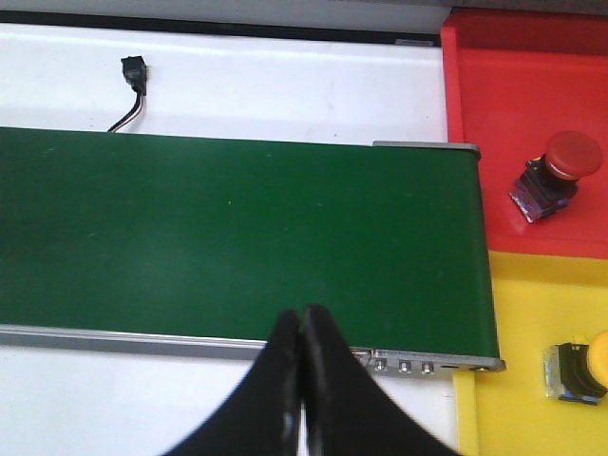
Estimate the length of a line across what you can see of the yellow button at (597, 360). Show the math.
Real size ≈ 2.6 cm
Endpoints: (597, 335), (597, 380)
Size in pixels = 380 − 335 = 45 px
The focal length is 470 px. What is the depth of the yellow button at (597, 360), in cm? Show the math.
Depth = focal length × real size / size in pixels = 470 × 2.6 / 45 = 27.2 cm
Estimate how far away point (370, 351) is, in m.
0.285
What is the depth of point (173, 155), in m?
0.348
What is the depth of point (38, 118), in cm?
45.3
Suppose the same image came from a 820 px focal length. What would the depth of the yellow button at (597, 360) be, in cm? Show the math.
Depth = focal length × real size / size in pixels = 820 × 2.6 / 45 = 47.4 cm
